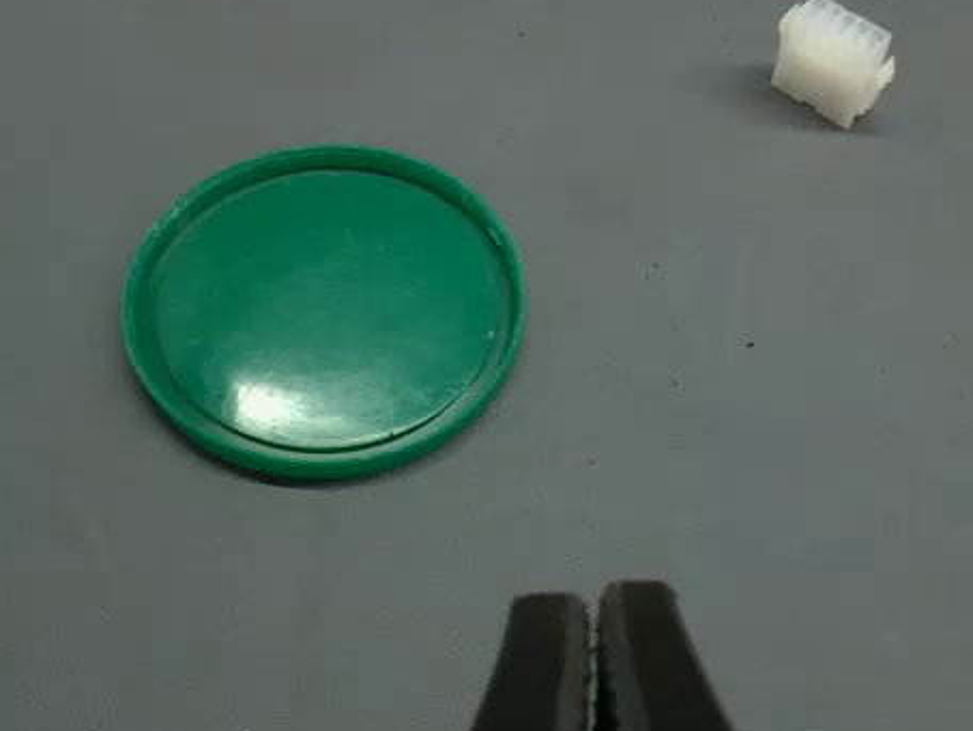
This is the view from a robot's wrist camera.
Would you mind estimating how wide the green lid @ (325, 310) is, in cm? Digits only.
8.7
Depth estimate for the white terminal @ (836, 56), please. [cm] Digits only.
32.5
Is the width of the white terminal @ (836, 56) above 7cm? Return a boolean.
False
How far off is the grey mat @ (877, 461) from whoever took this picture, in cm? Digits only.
27.7
